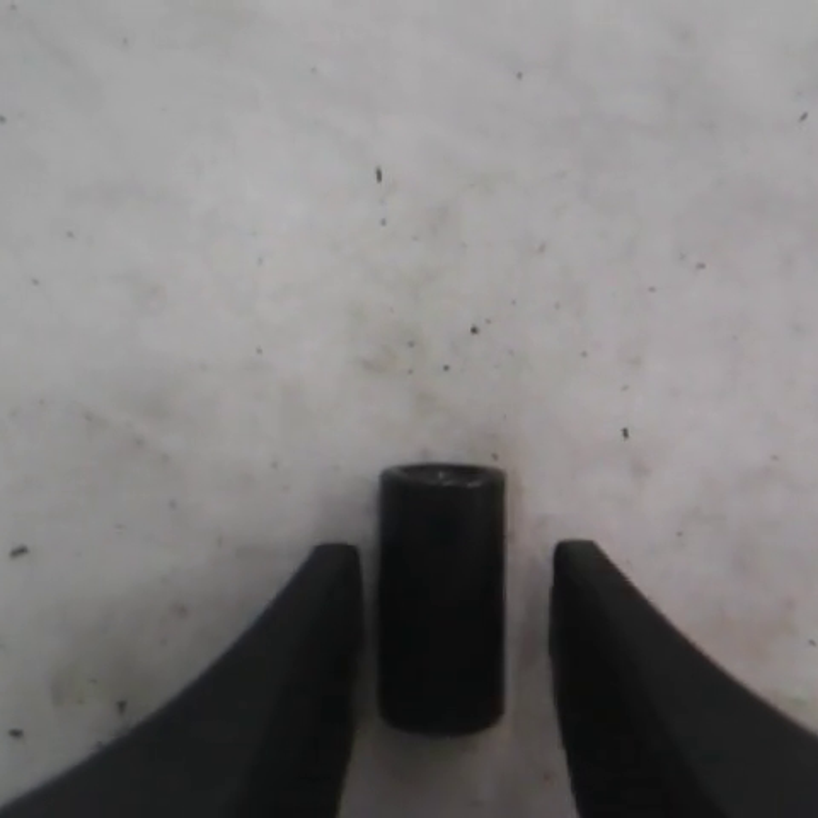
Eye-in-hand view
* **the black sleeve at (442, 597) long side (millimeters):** 36
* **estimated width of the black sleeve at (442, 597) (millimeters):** 18
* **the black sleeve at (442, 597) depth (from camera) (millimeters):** 111
